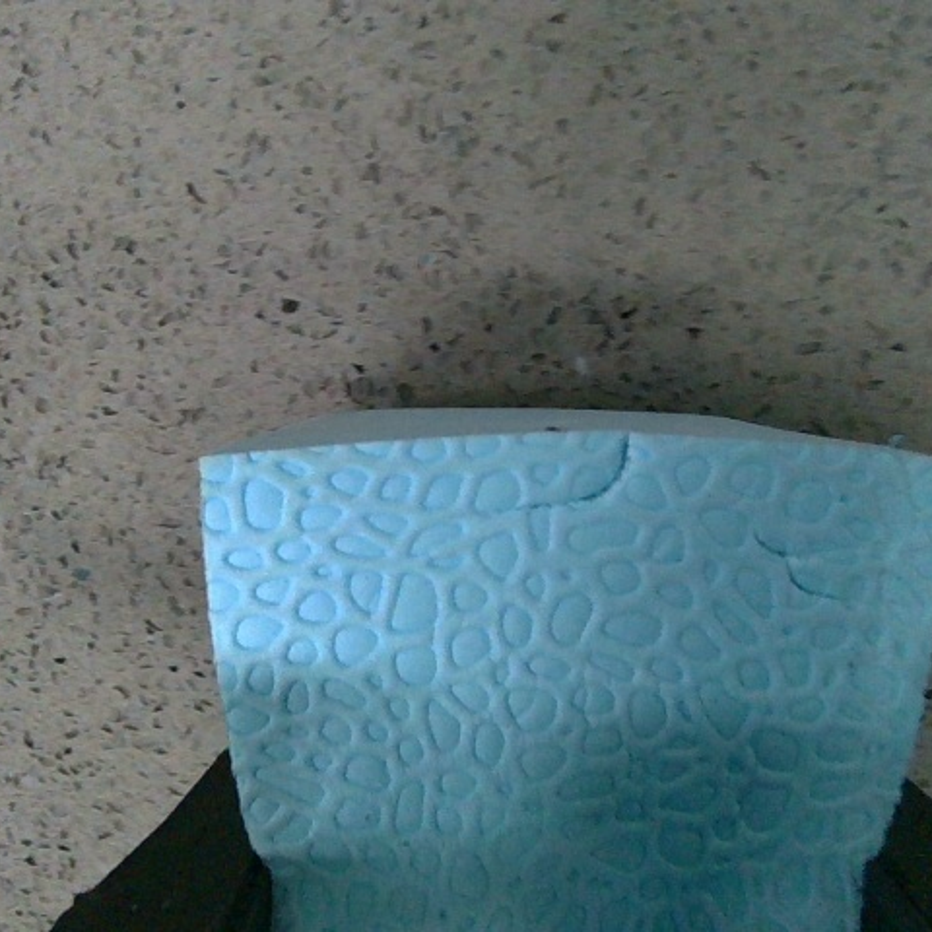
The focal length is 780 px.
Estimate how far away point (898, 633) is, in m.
0.063
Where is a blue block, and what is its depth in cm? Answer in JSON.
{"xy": [569, 670], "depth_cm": 6.2}
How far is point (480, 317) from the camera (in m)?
0.121
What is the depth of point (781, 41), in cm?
11.2
